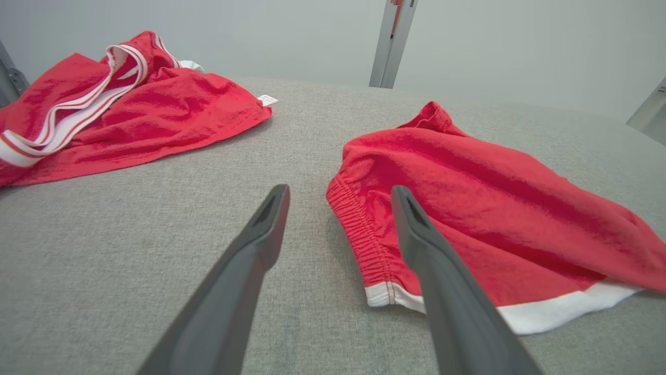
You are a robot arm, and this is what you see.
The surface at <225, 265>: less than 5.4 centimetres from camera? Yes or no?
no
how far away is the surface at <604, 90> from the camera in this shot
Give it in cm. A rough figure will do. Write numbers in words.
eighty-two centimetres
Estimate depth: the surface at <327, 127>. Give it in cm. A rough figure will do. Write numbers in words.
thirty centimetres
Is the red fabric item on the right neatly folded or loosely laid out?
The red fabric item on the right is loosely laid out.
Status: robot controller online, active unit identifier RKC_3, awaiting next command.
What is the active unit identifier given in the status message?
The active unit identifier is RKC_3.
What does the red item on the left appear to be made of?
The red item on the left appears to be made of fabric.
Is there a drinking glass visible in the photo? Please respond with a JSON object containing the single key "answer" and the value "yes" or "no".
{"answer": "no"}
